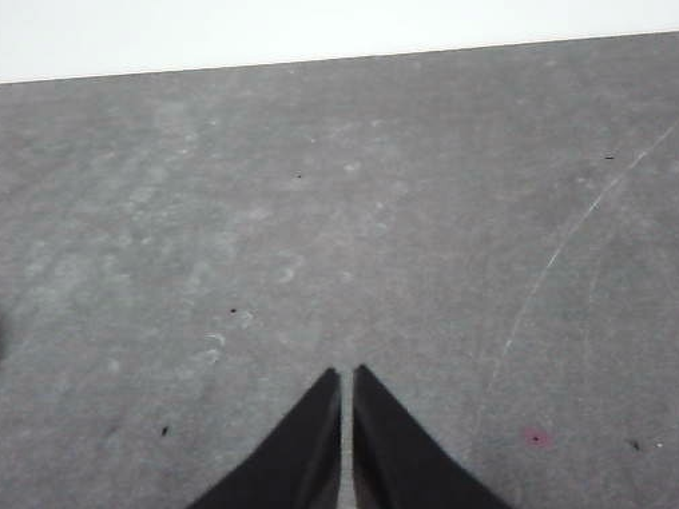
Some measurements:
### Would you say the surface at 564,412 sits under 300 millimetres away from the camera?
Yes.

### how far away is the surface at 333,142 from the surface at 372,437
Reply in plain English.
A string stretched from the surface at 372,437 to the surface at 333,142 would measure 431 millimetres.

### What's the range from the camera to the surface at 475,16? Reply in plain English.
The distance from the camera to the surface at 475,16 is 647 millimetres.

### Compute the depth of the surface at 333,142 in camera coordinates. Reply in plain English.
The depth of the surface at 333,142 is 505 millimetres.

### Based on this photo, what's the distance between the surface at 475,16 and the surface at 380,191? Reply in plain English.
The straight-line distance between the surface at 475,16 and the surface at 380,191 is 327 millimetres.

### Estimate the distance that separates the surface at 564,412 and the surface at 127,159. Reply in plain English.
From the surface at 564,412 to the surface at 127,159 it is 407 millimetres.

